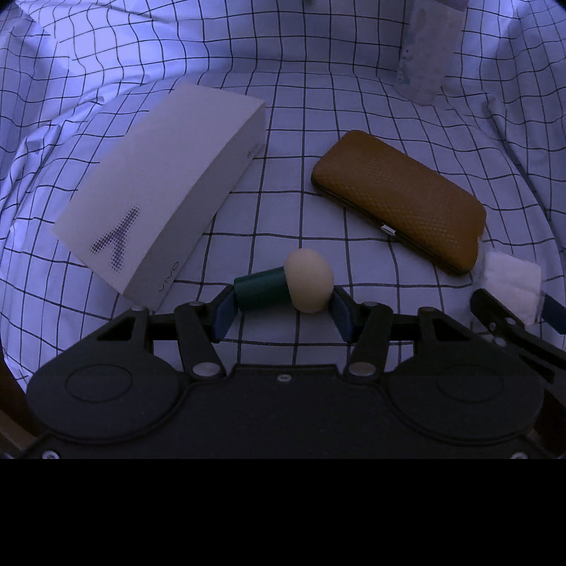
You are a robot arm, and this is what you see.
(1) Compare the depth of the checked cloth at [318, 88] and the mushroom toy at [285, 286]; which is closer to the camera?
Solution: the mushroom toy
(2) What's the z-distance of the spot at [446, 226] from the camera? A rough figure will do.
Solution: approximately 0.18 m
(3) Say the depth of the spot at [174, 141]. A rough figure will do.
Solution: approximately 0.17 m
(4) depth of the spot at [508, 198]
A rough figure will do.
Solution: approximately 0.21 m
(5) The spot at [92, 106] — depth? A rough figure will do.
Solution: approximately 0.28 m
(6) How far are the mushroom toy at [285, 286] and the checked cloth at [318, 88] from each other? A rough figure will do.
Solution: approximately 0.26 m
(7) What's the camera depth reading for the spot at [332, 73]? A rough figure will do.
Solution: approximately 0.31 m
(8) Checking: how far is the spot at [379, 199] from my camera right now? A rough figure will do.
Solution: approximately 0.19 m
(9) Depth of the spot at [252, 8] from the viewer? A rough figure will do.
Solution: approximately 0.25 m
